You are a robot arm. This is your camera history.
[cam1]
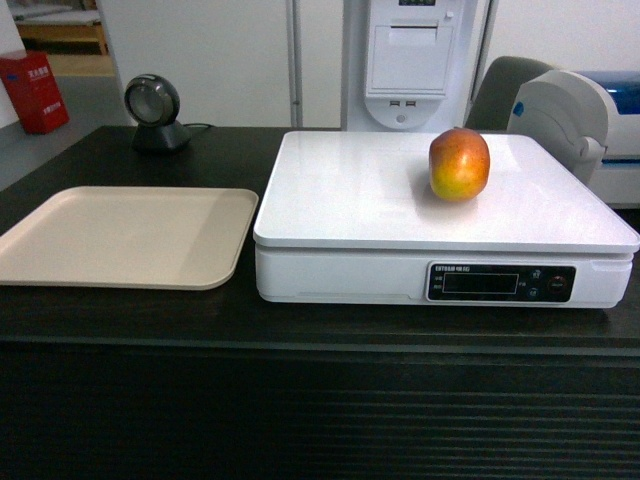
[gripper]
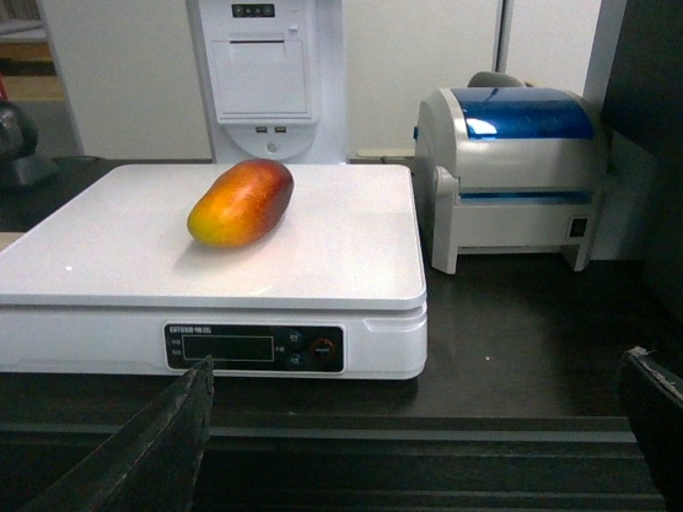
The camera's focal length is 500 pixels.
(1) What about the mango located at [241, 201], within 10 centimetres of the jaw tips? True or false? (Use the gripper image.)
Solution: false
